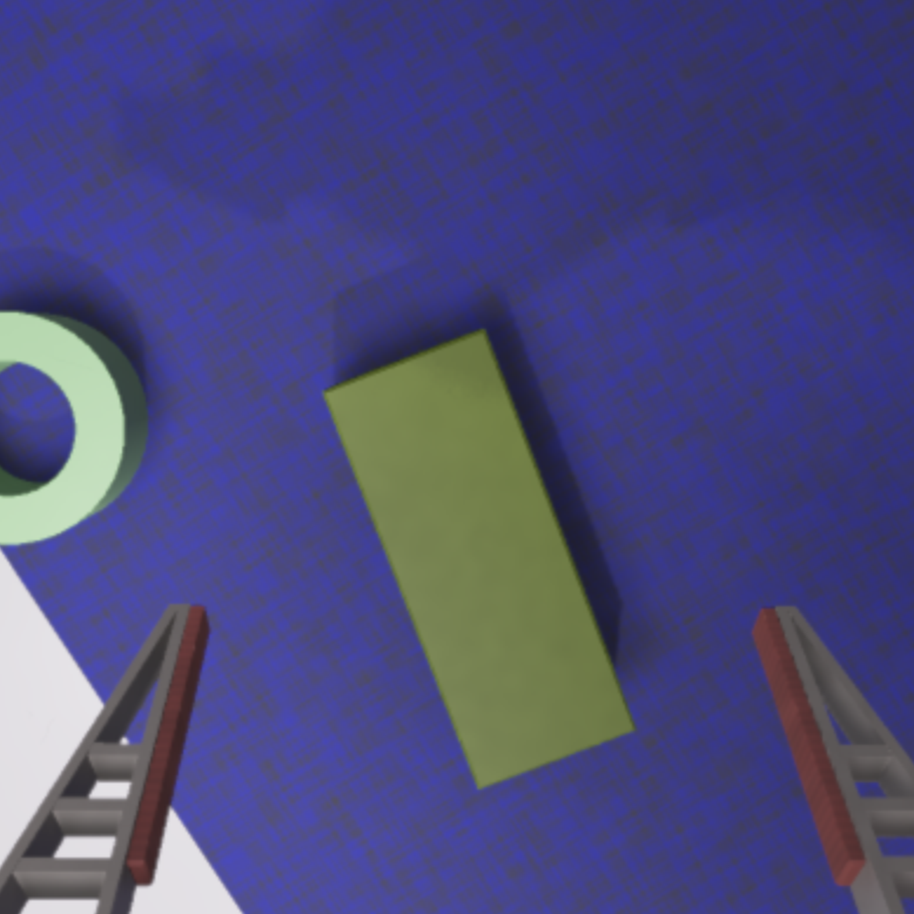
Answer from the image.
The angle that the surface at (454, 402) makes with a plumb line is 90 degrees.
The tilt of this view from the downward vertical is 8 degrees.
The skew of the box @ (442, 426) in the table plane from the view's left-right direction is 69 degrees.
